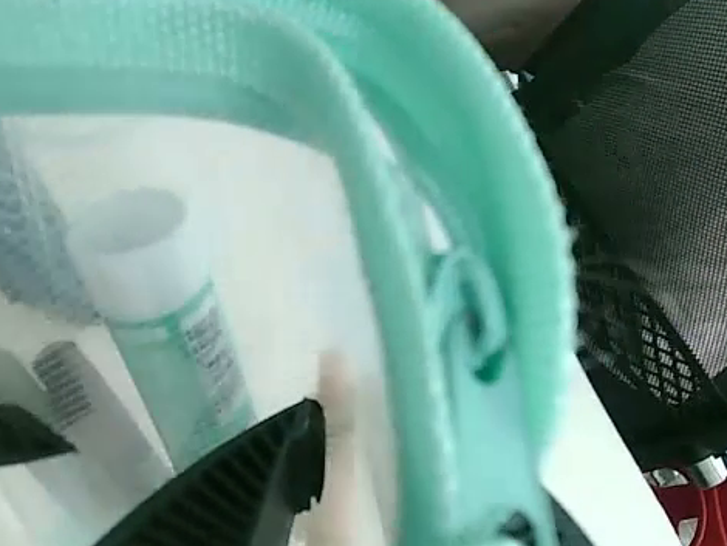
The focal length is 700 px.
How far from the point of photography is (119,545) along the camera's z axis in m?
0.09

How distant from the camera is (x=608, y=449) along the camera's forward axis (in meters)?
0.41

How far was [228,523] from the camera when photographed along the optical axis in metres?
0.10

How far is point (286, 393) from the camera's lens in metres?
0.31

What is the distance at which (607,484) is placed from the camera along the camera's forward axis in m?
0.40
